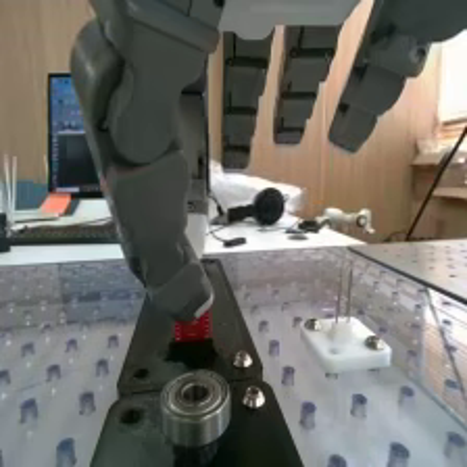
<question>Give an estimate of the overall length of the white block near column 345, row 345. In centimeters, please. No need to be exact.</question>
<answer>The real-world length of the white block near column 345, row 345 comes to approximately 4 cm.</answer>
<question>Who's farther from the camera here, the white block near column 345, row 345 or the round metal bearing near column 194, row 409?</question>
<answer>Between the white block near column 345, row 345 and the round metal bearing near column 194, row 409, the greater distance from the camera belongs to the white block.</answer>
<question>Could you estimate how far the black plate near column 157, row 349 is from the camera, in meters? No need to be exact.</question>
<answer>Relative to the camera, the black plate near column 157, row 349 sits at a depth of 0.15 m.</answer>
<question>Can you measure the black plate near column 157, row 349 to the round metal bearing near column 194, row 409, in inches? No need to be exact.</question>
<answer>Taking depth into account, the black plate near column 157, row 349 and the round metal bearing near column 194, row 409 are 3 in apart.</answer>
